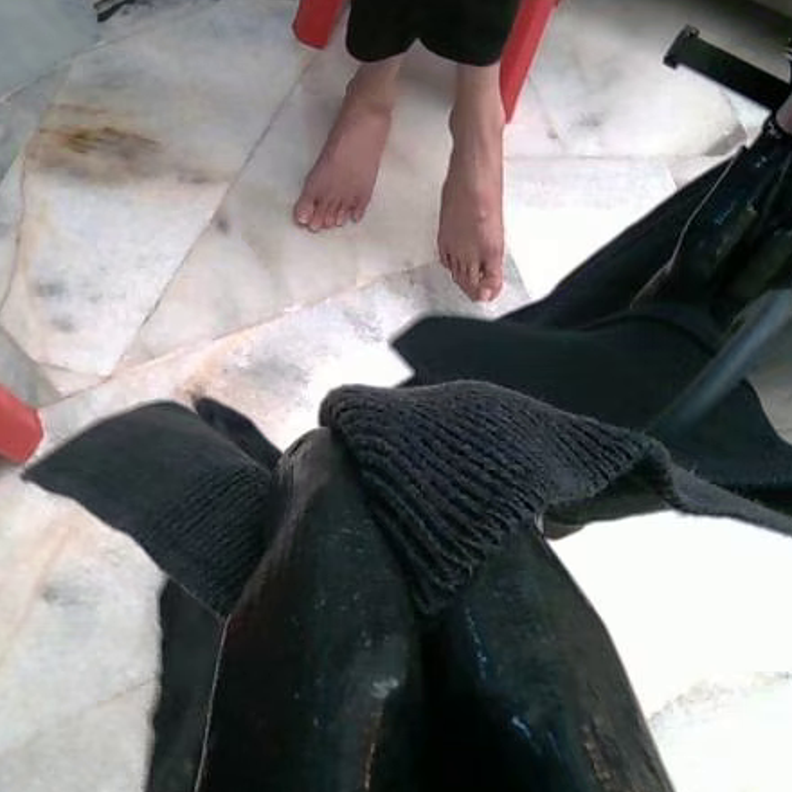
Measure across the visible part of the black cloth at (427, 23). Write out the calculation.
True size ≈ 17.2 cm
Edges: (348, 23), (512, 23)
Size in pixels = 512 − 348 = 164 px
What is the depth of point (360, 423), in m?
0.076
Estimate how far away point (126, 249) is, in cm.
82.7
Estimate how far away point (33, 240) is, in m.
0.813
